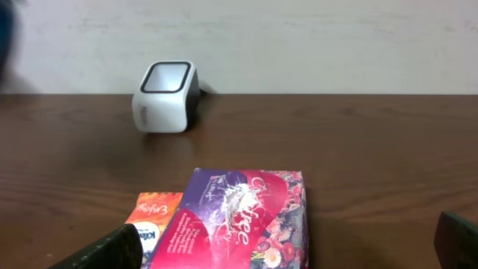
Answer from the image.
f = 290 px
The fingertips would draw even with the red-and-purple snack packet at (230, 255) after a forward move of 4 inches.
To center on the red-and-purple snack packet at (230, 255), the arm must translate left.
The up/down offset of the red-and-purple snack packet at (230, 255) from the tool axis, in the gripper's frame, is 4 inches down.
